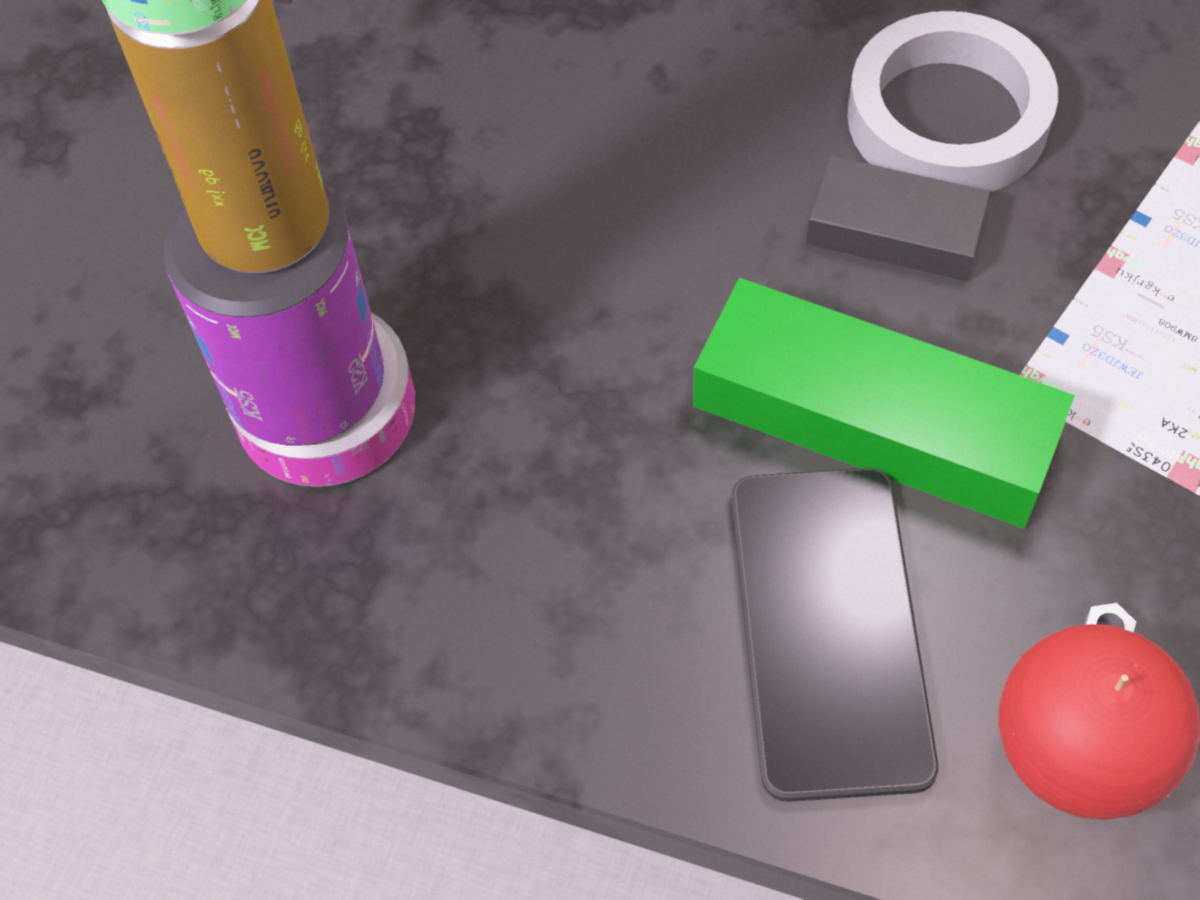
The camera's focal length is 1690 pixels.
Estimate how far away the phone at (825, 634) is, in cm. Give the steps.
True size ≈ 7.4 cm
Opposite edges: (746, 643), (915, 625)
Apparent size = √((915 − 746)² + (643 − 625)²) = 170 px
Depth = focal length × true size / apparent size = 1690 × 7.4 / 170 = 73.6 cm
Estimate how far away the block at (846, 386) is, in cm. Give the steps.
True size ≈ 16.1 cm
Opposite edges: (710, 336), (1049, 461)
Apparent size = √((1049 − 710)² + (461 − 336)²) = 361 px
Depth = focal length × true size / apparent size = 1690 × 16.1 / 361 = 75.4 cm
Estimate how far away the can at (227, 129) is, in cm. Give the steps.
True size ≈ 5.1 cm
Opposite edges: (162, 148), (301, 109)
Apparent size = √((301 − 162)² + (148 − 109)²) = 144 px
Depth = focal length × true size / apparent size = 1690 × 5.1 / 144 = 59.9 cm
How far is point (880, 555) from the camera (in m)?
0.745
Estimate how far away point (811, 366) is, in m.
0.764
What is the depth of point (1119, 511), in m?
0.761
